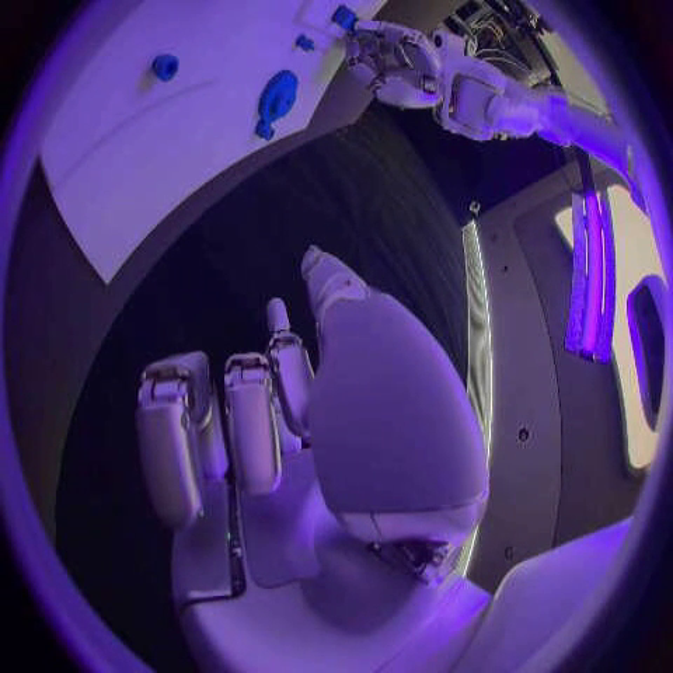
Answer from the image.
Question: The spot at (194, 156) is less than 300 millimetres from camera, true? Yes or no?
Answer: yes

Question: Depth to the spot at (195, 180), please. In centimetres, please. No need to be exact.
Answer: 15 centimetres

